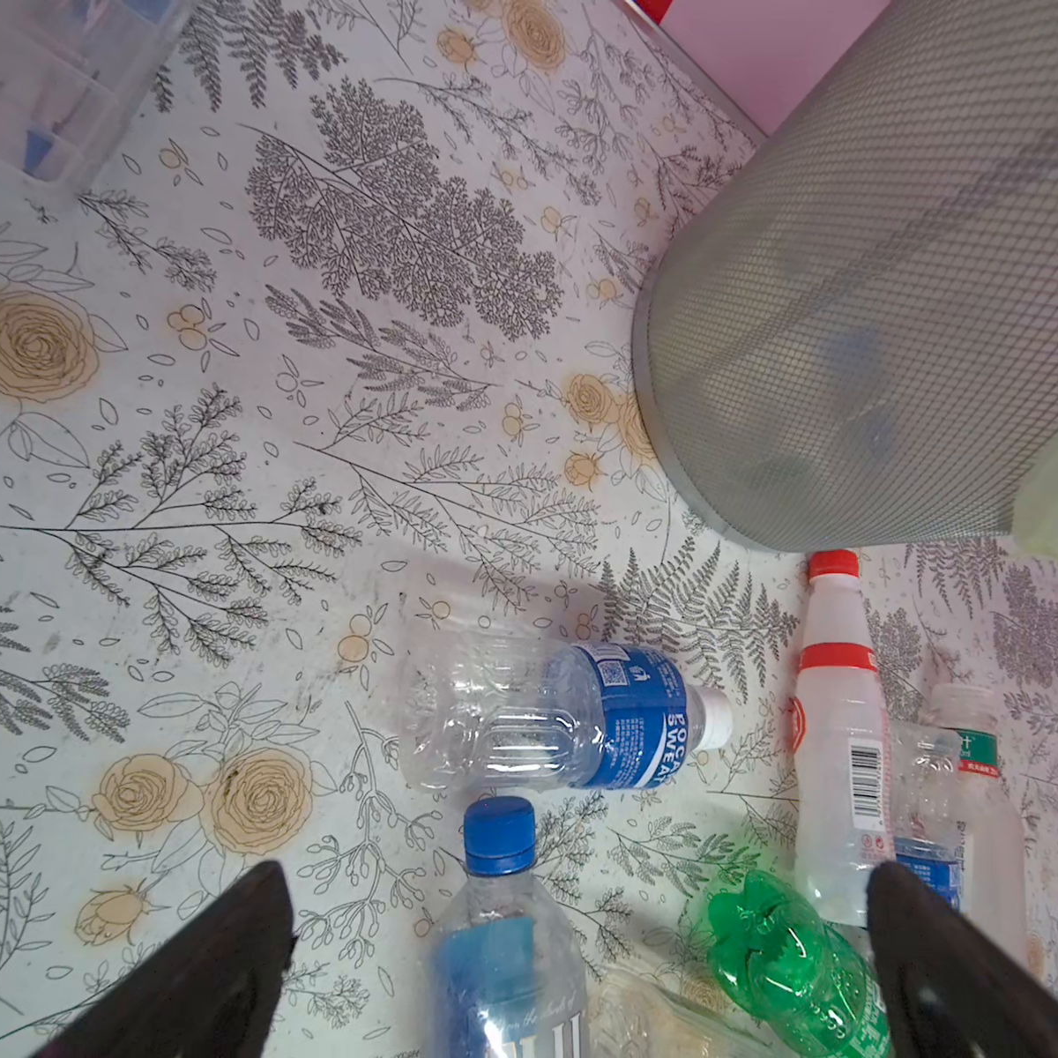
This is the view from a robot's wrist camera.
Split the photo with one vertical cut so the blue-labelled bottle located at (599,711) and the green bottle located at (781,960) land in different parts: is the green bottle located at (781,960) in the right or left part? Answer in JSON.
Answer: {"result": "right"}
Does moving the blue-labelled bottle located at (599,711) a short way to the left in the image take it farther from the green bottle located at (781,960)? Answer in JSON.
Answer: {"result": "yes"}
